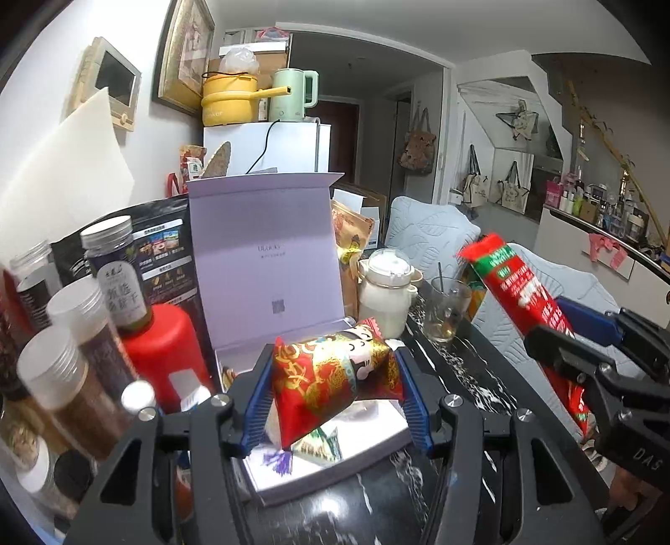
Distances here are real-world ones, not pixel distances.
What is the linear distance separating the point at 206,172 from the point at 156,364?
426 millimetres

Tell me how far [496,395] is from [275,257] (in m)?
0.44

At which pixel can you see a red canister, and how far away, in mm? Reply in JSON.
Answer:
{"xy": [167, 348], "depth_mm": 218}

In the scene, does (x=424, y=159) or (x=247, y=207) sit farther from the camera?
(x=424, y=159)

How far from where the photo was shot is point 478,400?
0.34 m

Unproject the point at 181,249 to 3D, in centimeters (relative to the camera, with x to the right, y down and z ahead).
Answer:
(-21.1, -4.7, 30.9)

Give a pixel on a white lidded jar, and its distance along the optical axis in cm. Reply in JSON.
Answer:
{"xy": [387, 289], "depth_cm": 41.8}

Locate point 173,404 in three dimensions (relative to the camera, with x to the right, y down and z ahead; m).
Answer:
(-0.182, 0.137, 0.226)

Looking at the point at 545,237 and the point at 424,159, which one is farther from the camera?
the point at 424,159

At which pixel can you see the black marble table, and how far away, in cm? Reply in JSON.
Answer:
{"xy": [460, 369], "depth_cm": 40.9}

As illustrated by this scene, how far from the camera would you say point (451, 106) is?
151.9cm

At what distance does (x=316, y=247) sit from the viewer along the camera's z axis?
0.41m

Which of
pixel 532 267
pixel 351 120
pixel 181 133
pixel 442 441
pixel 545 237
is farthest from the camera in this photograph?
pixel 351 120

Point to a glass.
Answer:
[448, 310]

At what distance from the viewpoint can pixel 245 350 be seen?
14.38 inches

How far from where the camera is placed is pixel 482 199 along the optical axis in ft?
6.28

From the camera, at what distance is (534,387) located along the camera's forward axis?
37.6 centimetres

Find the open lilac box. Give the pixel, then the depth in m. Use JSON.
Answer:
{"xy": [268, 268], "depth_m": 0.371}

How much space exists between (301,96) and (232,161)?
1.272 ft

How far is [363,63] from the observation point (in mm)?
1698

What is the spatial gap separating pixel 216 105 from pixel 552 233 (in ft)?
6.53

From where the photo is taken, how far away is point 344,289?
44.4 cm
